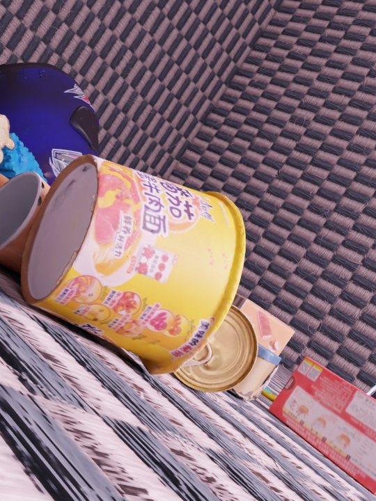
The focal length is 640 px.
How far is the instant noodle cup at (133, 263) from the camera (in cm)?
44.9
